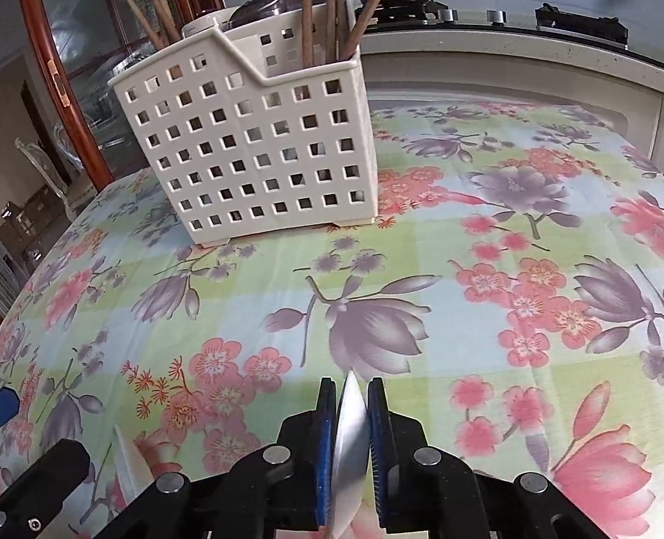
Relative to the camera, the point at 546,89 sits at a depth of 0.444 m.
The photo places the point at 593,508 at a depth of 0.075 m.
As the crow flies, the point at 272,374 to the point at 217,31 is 0.180 m.
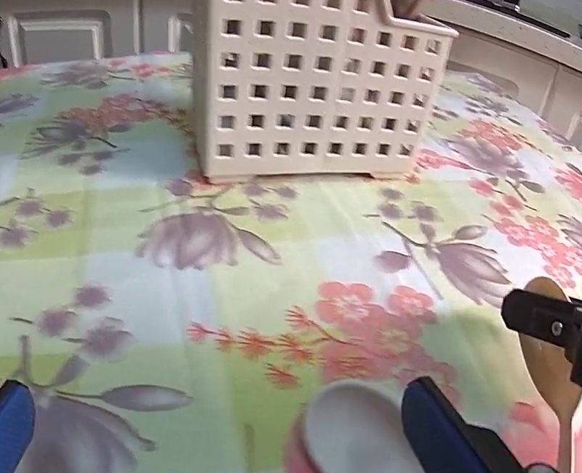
Relative to the camera, the point at 351,405 sits at a depth of 0.164 m.
The photo places the point at 67,233 at a depth of 0.212 m.
As the crow flies, the point at 289,412 to the point at 250,130 is 0.153 m.
